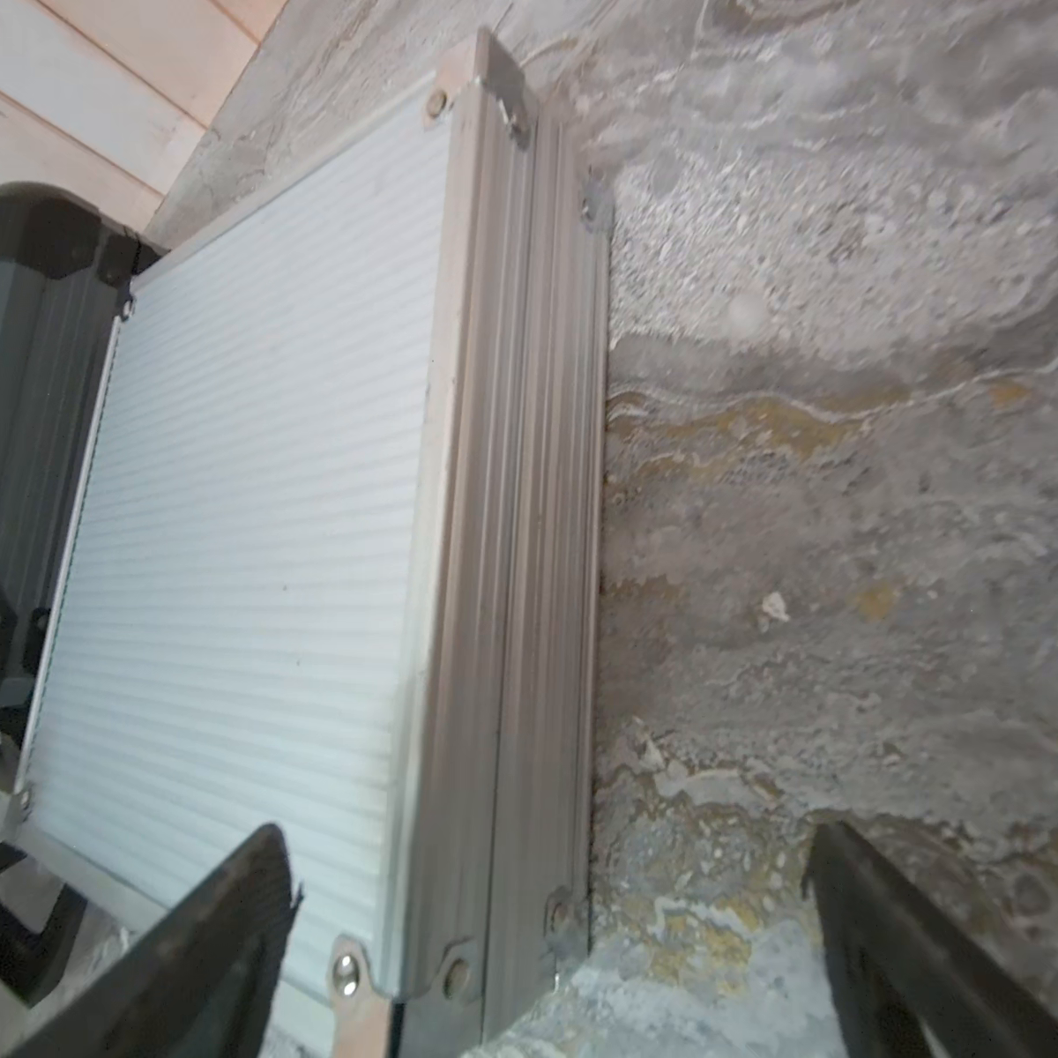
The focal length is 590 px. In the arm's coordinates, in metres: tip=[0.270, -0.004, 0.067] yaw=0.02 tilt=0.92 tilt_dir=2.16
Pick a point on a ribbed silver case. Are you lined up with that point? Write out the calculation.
Ribbed silver case: pixel (317, 655)
Where the gripper would land if lowered vertically: (705, 811)
Gap right in the image ~ -0.065 m
Gap up in the image ~ 0.032 m
Image right, in the arm's axes = (cos(yaw), sin(yaw)) = (cos(0.02), sin(0.02)) = (1.000, 0.020)
Image up, in the arm's axes = (-sin(yaw), cos(yaw)) = (-0.020, 1.000)
Move = gap right * image right + gap up * image up = -0.065 * (1.000, 0.020) + 0.032 * (-0.020, 1.000) = (-0.066, 0.031) m
New position = tip + move = (0.270, -0.004) + (-0.066, 0.031) = (0.204, 0.027) m
Length of the move = sqrt((-0.066)**2 + 0.031**2) = 0.073 m
Lined up (within 0.02 m)? 0.073 >= 0.02, so no
